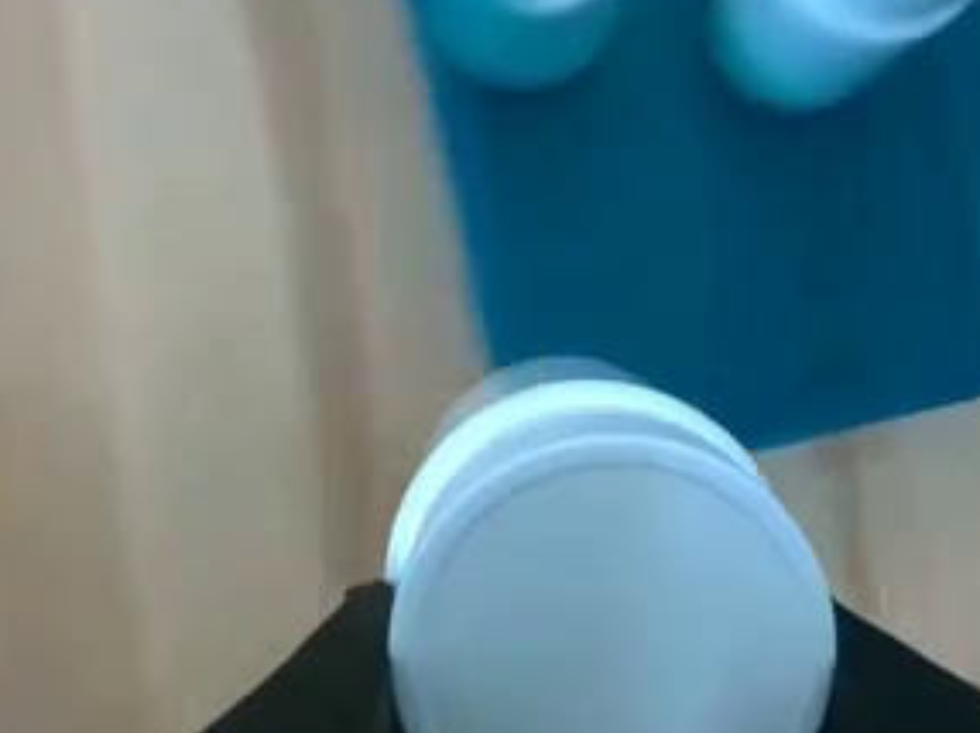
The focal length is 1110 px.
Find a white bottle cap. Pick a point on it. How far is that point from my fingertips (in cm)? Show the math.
Where the fingertips would meet: at (595, 640), depth ≈ 11.0 cm
White bottle cap: at (615, 604), depth ≈ 8.7 cm
Ahead = object depth − fingertip depth = 8.7 − 11.0 = -2.3 cm
Right of the fingertips ≈ -0.1 cm
Down from the fingertips ≈ -0.7 cm
Distance = √(ahead² + right² + down²) = √((-2.3)² + (-0.1)² + (-0.7)²) = 2.4 cm
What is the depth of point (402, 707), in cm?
8.8
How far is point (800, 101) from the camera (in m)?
0.236
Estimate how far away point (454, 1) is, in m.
0.207
